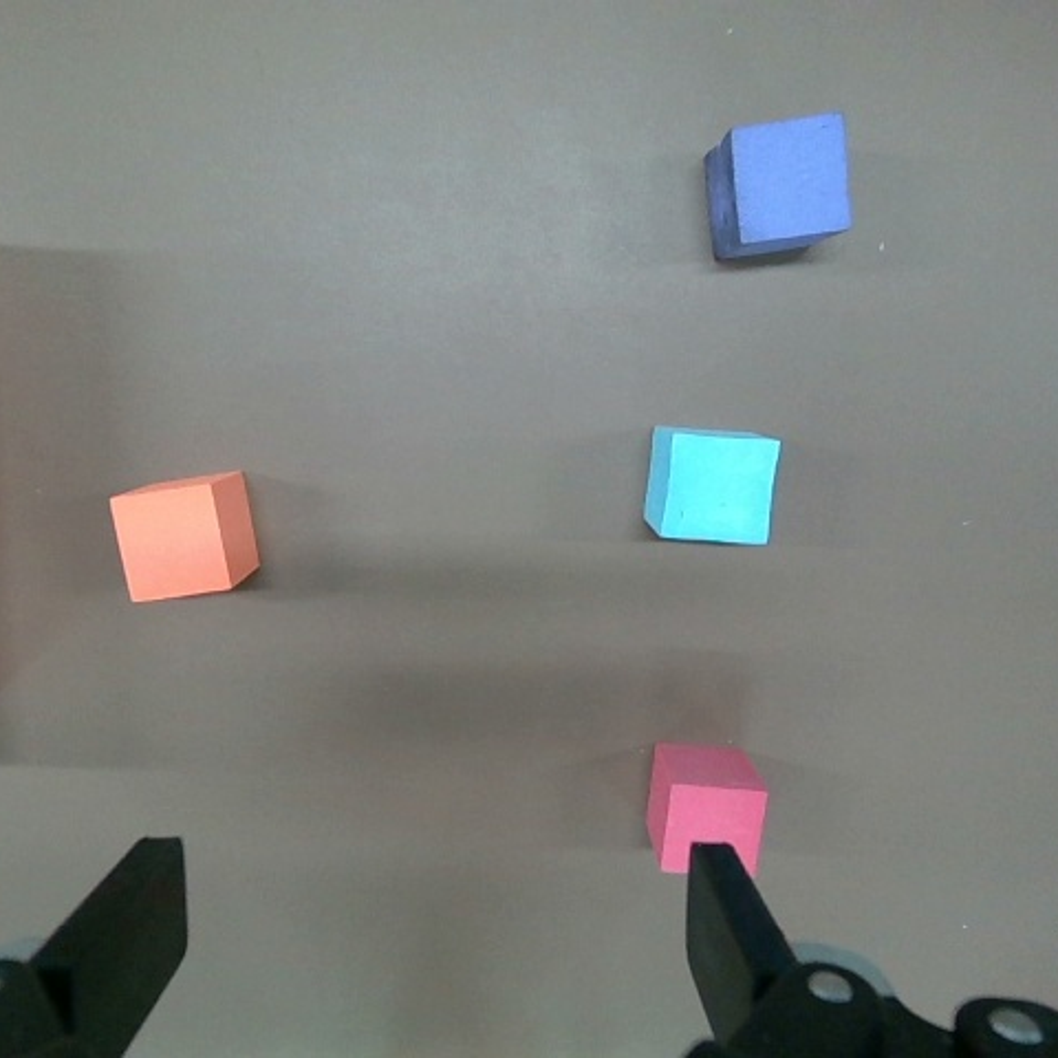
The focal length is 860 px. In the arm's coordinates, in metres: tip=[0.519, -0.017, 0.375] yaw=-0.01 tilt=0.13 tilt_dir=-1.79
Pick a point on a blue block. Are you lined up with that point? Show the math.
Blue block: at (779, 177)
Where the gripper would land: (494, 506)
Error right in the picture ≈ 0.153 m
Error up in the picture ≈ 0.182 m
Picture right, in the arm's axes = (cos(yaw), sin(yaw)) = (cos(-0.01), sin(-0.01)) = (1.000, -0.010)
Picture up, in the arm's axes = (-sin(yaw), cos(yaw)) = (0.010, 1.000)
Move = error right × picture right + error up × picture up = 0.153 × (1.000, -0.010) + 0.182 × (0.010, 1.000) = (0.155, 0.180) m
Goal = tip + move = (0.519, -0.017) + (0.155, 0.180) = (0.674, 0.163) m
Length of the move = √(0.155² + 0.180²) = 0.238 m
Lined up (within 0.02 m)? 0.238 ≥ 0.02, so no
